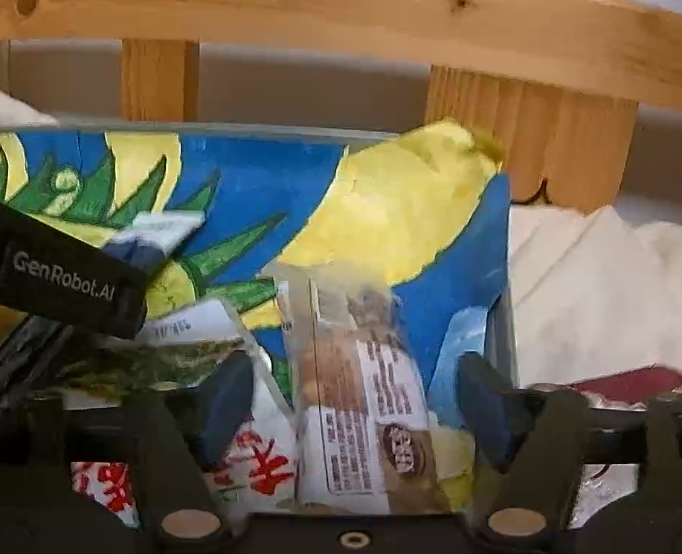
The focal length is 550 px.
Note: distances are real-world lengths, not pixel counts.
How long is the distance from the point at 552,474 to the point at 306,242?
0.729 feet

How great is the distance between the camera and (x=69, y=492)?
0.060 m

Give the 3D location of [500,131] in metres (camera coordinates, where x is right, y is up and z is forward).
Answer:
(0.087, 0.078, 0.288)

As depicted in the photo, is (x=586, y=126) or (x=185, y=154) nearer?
(x=586, y=126)

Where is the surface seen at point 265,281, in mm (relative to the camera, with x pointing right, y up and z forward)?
(-35, -2, 262)

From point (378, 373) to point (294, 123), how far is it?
18.8 centimetres

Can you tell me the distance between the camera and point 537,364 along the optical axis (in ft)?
0.655

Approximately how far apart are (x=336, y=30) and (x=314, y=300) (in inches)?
6.10

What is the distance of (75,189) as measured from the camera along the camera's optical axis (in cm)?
31.6

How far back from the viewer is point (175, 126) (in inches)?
12.44

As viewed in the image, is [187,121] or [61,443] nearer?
[61,443]

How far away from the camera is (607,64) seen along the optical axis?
0.256 metres

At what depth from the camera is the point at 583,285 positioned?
0.221 metres

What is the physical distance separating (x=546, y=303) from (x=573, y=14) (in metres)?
0.155

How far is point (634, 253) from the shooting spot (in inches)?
9.04

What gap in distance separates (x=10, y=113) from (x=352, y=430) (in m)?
0.337

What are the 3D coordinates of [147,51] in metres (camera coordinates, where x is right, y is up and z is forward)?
(-0.119, 0.135, 0.306)

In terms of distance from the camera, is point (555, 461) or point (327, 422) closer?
point (555, 461)

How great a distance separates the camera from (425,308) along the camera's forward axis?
0.769 ft

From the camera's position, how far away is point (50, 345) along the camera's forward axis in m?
0.203

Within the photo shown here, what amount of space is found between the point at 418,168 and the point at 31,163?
0.255m

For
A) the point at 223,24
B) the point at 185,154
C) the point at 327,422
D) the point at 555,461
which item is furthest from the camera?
the point at 185,154

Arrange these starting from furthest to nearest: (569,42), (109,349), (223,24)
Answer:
1. (223,24)
2. (569,42)
3. (109,349)
